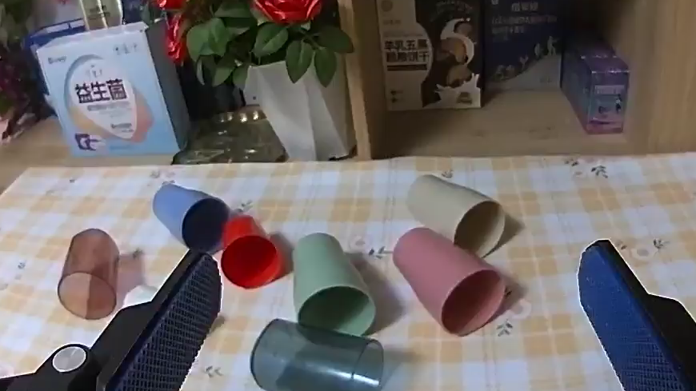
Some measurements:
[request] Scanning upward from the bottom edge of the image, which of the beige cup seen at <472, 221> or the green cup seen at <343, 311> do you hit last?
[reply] the beige cup
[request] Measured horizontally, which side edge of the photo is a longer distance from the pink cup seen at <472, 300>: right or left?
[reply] left
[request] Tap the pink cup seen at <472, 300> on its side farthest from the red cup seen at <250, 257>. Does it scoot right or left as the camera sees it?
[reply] left
